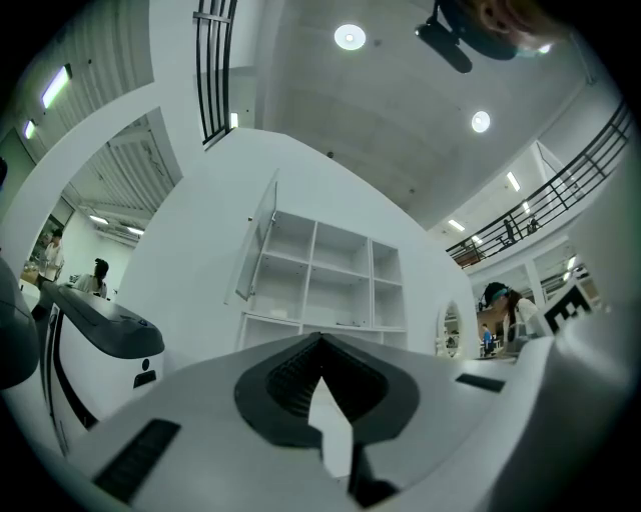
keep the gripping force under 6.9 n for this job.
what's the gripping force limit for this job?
the gripping force has to stay under 6.9 n.

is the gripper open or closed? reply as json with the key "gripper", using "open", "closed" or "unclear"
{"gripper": "unclear"}

What's the distance to the shelf at pixel (322, 276) from the camera position (m)?
1.00

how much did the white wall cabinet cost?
the photo doesn't show a price, so i can't tell what the cabinet cost.

Which is further into the scene, the spot at pixel (436, 271) or the spot at pixel (455, 235)?
spot at pixel (455, 235)

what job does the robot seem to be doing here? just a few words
unclear, maybe something at the white cabinet

For the spot at pixel (302, 259) and the spot at pixel (453, 319), whose distance to the camera is larger?
spot at pixel (453, 319)

